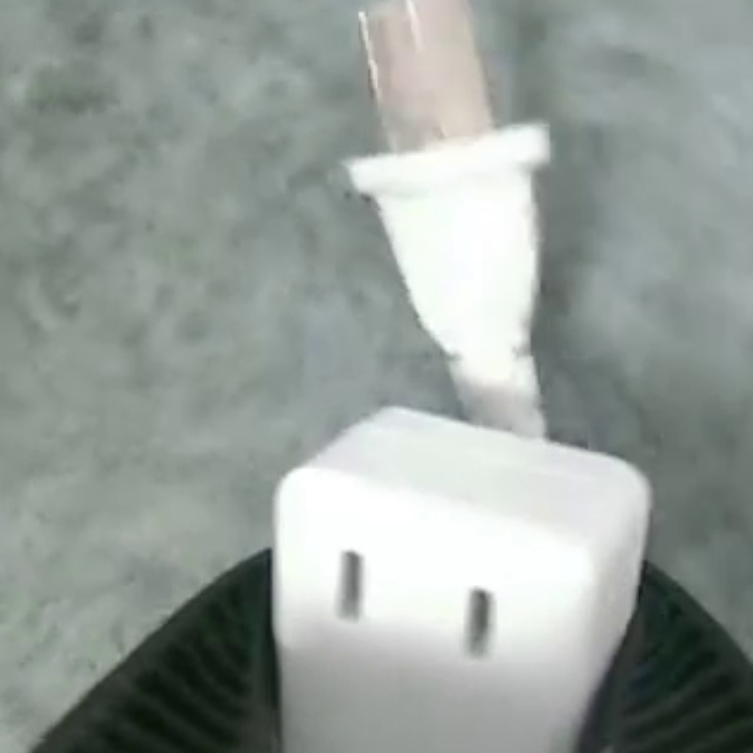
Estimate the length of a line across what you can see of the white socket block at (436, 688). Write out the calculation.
Real size ≈ 3.0 cm
Edge pixels: (278, 659), (583, 716)
Apparent size = sqrt((583 - 278)^2 + (716 - 659)^2) = 310 px
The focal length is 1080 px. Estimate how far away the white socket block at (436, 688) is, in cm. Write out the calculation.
Depth = focal length * real size / apparent size = 1080 * 3.0 / 310 = 10.5 cm
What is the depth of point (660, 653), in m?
0.106
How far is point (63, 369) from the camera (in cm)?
13.2
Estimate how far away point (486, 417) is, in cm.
13.4
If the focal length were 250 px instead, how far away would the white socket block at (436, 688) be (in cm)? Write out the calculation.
Depth = focal length * real size / apparent size = 250 * 3.0 / 310 = 2.4 cm
